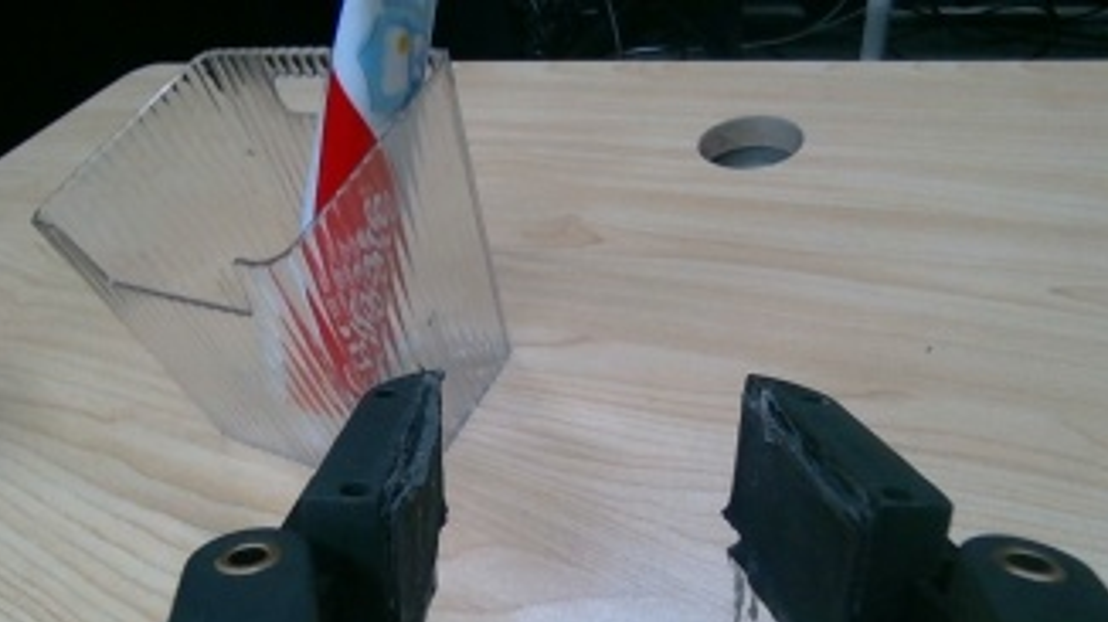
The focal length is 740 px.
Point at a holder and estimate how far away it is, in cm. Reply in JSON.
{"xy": [198, 239], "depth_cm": 27.4}
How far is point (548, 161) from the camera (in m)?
0.388
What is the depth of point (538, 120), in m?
0.418
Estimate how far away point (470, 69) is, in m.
0.485
